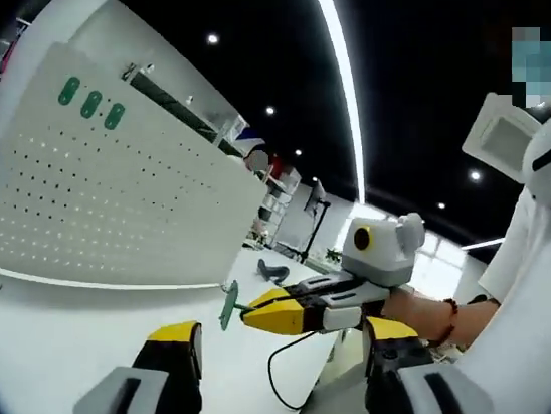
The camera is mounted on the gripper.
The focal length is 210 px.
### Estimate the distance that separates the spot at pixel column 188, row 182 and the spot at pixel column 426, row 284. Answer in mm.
~5706 millimetres

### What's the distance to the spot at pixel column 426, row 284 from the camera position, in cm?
I'd estimate 405.6 centimetres.

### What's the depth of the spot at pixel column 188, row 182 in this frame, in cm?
44.0 centimetres.

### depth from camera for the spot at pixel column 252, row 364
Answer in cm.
33.3 centimetres from the camera.

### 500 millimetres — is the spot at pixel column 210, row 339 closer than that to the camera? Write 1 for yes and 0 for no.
1

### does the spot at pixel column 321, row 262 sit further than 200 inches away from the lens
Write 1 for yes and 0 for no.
0

